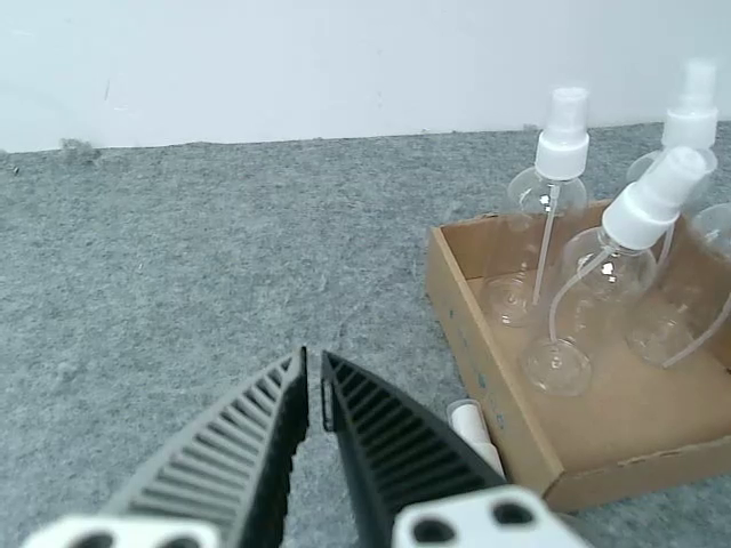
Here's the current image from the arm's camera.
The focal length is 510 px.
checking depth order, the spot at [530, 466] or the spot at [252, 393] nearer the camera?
The spot at [252, 393].
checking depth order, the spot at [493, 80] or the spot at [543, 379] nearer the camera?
The spot at [543, 379].
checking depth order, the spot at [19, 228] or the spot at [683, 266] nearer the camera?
The spot at [683, 266].
